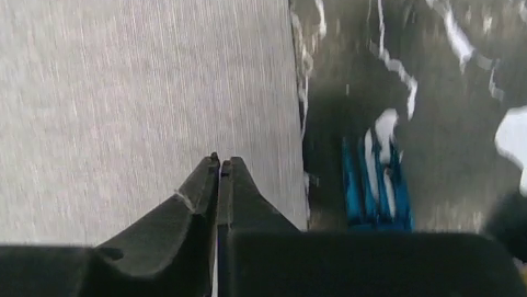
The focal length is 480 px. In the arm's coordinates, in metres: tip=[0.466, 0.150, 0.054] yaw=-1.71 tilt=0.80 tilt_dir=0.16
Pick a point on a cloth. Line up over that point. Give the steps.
Cloth: at (18, 30)
Going straight down, the gripper lands at: (252, 143)
Error right in the image ~ -0.107 m
Error up in the image ~ 0.047 m
Image right, in the arm's axes = (cos(yaw), sin(yaw)) = (cos(-1.71), sin(-1.71)) = (-0.139, -0.990)
Image up, in the arm's axes = (-sin(yaw), cos(yaw)) = (0.990, -0.139)
Move = error right * image right + error up * image up = -0.107 * (-0.139, -0.990) + 0.047 * (0.990, -0.139) = (0.061, 0.099) m
Target = tip + move = (0.466, 0.150) + (0.061, 0.099) = (0.527, 0.249) m
Distance to move = sqrt(0.061**2 + 0.099**2) = 0.116 m
Already lined up (within 0.02 m)? 0.116 >= 0.02, so no
